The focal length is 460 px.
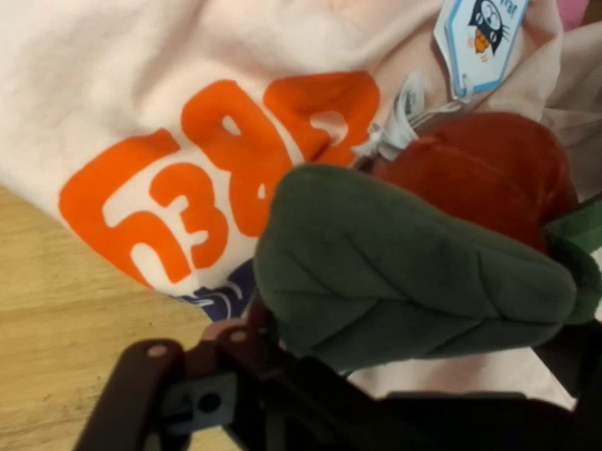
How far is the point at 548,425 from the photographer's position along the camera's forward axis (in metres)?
0.085

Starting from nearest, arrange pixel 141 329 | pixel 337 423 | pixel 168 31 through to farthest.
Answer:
pixel 337 423, pixel 168 31, pixel 141 329

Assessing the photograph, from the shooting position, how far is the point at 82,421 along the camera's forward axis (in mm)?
225

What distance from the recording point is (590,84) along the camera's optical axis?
0.609ft

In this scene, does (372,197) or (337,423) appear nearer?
(337,423)

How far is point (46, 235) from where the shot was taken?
8.39 inches

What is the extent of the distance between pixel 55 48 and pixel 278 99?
0.229 ft

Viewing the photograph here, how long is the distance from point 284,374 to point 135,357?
0.036 m

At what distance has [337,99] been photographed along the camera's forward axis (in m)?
0.157

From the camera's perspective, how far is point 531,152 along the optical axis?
137mm

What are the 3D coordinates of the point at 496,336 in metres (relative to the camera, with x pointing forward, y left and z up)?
(0.110, -0.047, -0.027)

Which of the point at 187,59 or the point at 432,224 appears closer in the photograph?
the point at 432,224

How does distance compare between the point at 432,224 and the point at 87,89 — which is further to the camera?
the point at 87,89

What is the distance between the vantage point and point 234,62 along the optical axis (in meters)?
0.149

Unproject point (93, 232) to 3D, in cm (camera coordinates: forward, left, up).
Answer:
(16.5, 7.3, -0.2)

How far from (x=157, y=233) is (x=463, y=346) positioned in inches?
4.24

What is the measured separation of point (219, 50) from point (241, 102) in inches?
0.68

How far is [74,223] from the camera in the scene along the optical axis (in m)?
0.165

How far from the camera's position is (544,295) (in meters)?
0.106

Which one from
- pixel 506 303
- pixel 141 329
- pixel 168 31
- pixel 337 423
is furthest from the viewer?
pixel 141 329

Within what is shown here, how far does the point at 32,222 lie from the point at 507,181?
7.81 inches

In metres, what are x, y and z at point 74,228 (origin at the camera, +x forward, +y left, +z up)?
(0.166, 0.080, -0.001)

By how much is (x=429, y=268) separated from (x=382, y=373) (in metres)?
0.117
